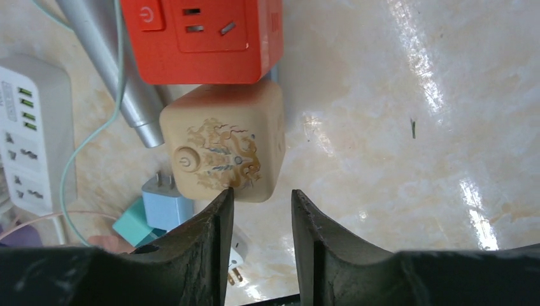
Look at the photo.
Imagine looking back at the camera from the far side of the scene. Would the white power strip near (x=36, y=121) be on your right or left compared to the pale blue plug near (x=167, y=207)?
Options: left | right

right

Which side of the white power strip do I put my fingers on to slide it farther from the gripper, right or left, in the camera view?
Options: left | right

right

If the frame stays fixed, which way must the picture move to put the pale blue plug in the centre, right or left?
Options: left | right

right

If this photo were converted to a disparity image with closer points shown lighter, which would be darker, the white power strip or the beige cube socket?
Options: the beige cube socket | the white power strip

the white power strip

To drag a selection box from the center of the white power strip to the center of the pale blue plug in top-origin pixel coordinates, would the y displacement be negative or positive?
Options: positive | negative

positive

